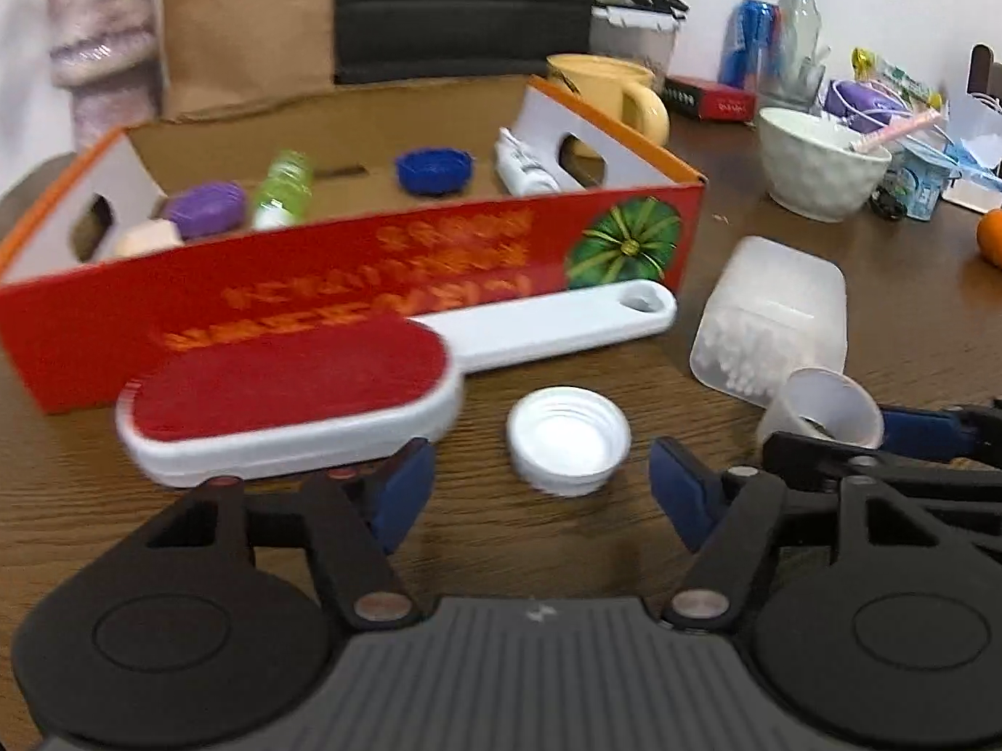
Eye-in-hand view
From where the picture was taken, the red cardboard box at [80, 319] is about 152 millimetres away.
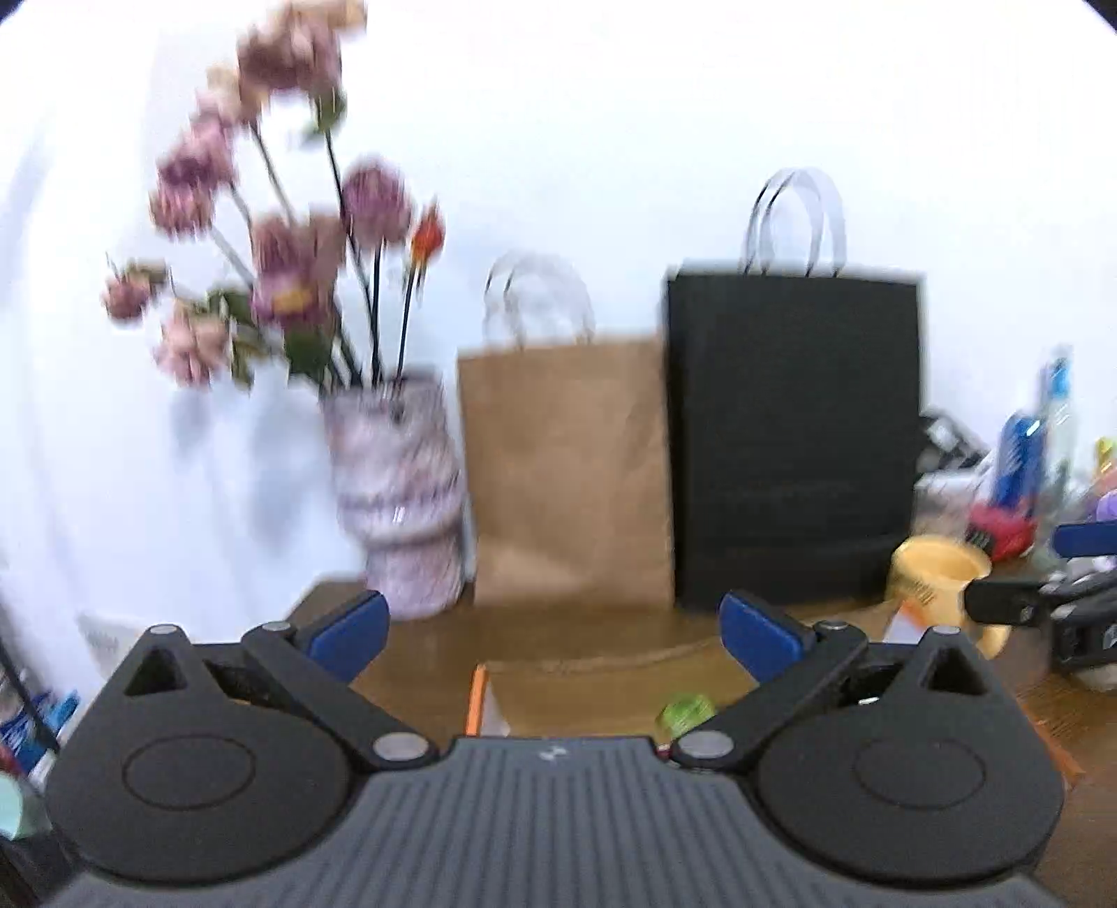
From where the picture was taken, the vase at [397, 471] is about 464 millimetres away.
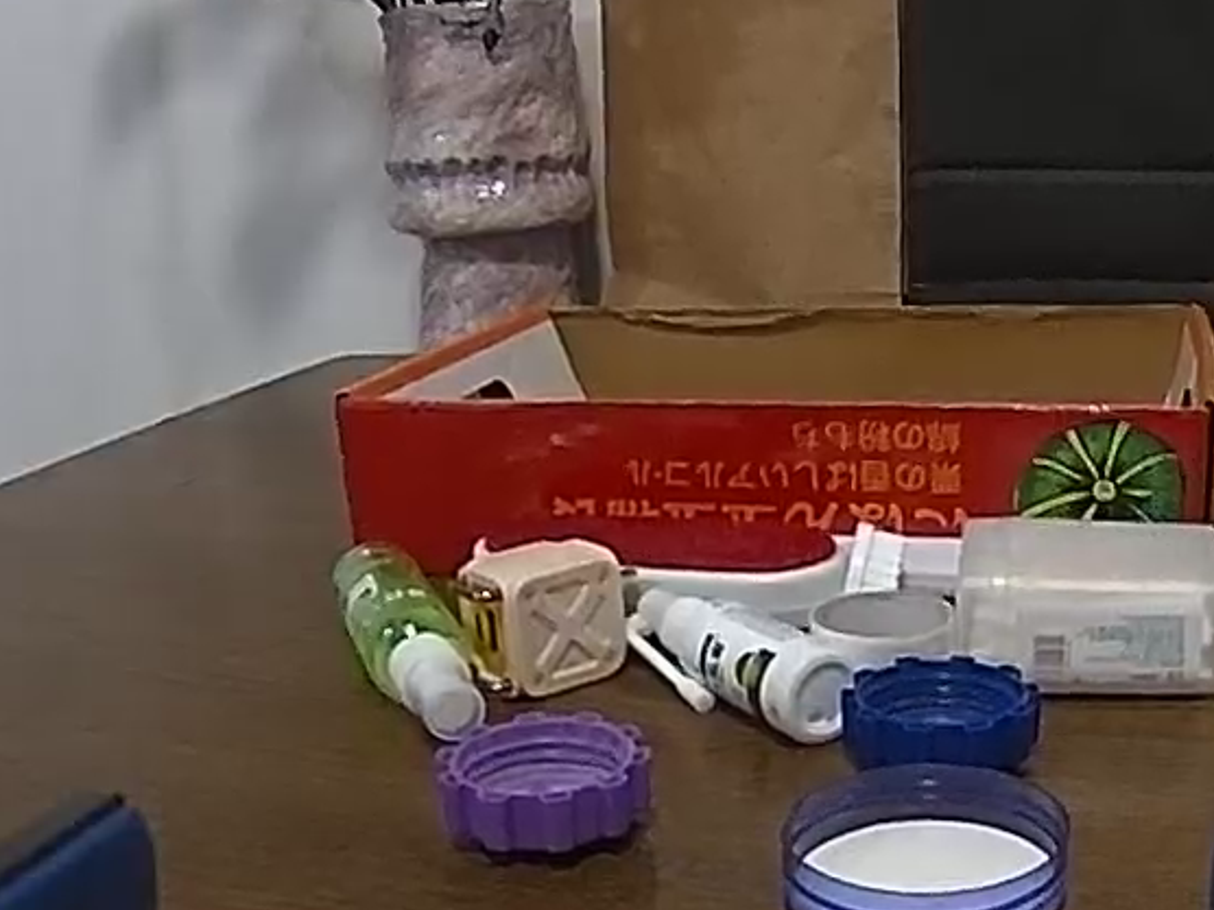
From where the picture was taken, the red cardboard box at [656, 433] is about 588 millimetres away.
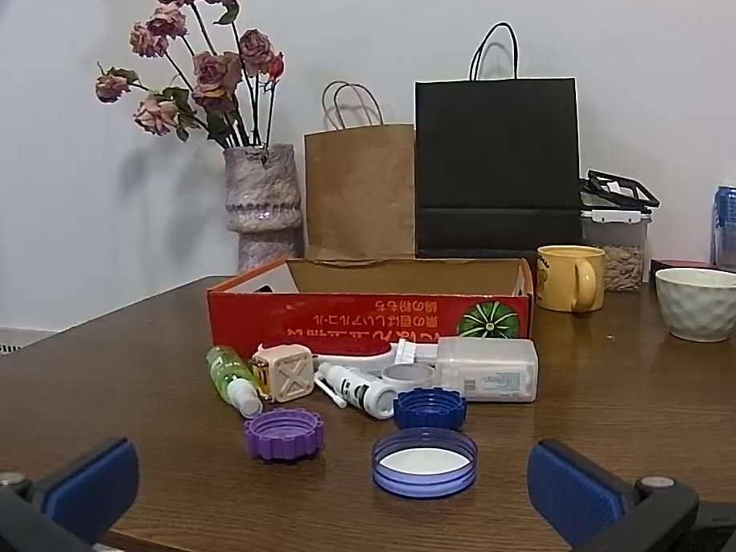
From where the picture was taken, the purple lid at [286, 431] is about 401 millimetres away.
